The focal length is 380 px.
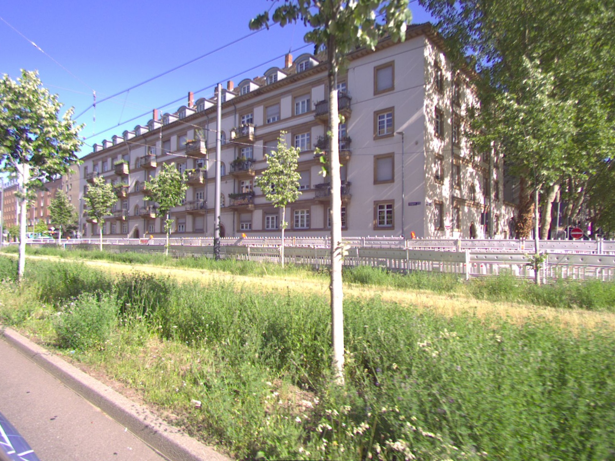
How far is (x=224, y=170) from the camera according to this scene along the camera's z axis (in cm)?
3886

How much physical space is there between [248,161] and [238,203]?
14.0ft

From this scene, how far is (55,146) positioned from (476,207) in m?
31.0

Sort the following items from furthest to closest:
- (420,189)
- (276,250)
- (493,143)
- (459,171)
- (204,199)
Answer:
(204,199), (459,171), (420,189), (493,143), (276,250)

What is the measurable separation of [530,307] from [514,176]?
123 ft

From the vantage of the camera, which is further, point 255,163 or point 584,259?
point 255,163

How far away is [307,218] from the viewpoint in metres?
32.2

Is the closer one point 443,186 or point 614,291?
point 614,291

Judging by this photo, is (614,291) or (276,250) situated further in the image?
(276,250)

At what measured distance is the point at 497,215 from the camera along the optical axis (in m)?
37.8

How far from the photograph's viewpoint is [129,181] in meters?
53.0

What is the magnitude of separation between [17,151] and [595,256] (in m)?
16.1

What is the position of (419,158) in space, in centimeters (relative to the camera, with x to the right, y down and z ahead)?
(735, -461, 2526)

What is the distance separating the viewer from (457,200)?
29363 mm

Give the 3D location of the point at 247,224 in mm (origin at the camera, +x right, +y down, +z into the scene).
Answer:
(-5811, -539, 36696)

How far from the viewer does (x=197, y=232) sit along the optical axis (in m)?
42.2

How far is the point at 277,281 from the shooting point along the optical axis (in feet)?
47.0

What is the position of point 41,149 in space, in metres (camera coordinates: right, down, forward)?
(-6.98, -2.08, 9.90)

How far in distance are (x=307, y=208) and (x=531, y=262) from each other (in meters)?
21.1

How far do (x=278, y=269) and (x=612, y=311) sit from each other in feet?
37.4

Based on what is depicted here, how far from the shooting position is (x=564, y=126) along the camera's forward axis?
10673 mm

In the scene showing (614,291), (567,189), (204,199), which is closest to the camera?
(614,291)

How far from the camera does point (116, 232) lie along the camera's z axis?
55245 millimetres
